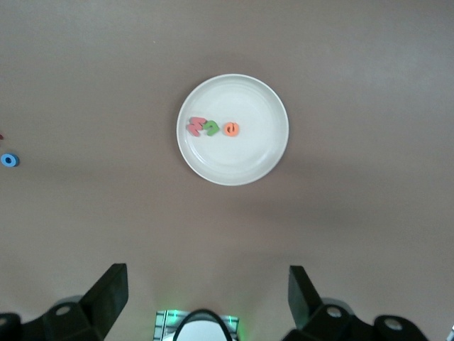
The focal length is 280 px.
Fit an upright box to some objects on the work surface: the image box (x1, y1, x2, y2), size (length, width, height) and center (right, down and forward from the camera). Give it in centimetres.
1. white plate: [177, 74, 289, 185], [19.6, 19.4, 1.8], [1.1, -7.0, 50.1] cm

